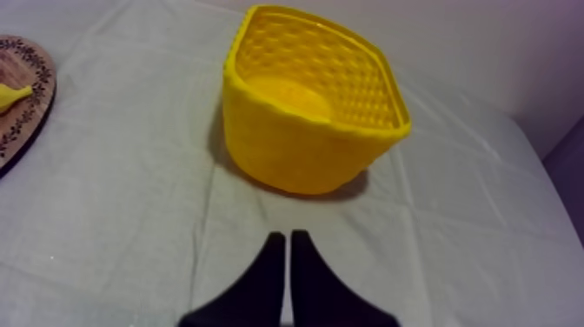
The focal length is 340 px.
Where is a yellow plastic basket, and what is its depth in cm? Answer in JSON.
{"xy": [335, 136], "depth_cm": 25.0}
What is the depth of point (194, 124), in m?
0.34
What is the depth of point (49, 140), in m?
0.26
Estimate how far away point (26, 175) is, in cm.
22.9
